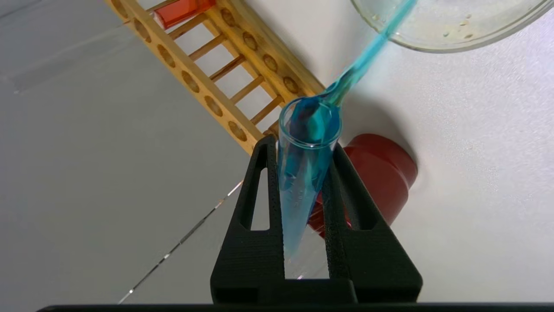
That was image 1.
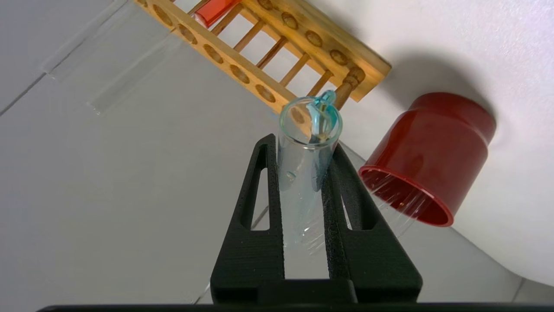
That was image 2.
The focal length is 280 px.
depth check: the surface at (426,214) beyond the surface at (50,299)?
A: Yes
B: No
B: No
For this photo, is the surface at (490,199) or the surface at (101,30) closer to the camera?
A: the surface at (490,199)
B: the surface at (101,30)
A: the surface at (490,199)
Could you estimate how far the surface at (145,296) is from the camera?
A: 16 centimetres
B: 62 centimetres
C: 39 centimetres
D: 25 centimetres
C: 39 centimetres
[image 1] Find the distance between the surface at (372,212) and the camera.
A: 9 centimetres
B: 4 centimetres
A: 9 centimetres
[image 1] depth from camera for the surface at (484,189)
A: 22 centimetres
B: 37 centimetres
A: 22 centimetres
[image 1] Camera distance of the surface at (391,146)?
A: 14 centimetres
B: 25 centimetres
B: 25 centimetres
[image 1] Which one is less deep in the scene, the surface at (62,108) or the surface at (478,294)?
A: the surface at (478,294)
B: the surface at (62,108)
A: the surface at (478,294)
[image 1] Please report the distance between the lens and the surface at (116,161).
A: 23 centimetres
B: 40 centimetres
B: 40 centimetres
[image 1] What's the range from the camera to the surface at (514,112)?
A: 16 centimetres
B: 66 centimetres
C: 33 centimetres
A: 16 centimetres
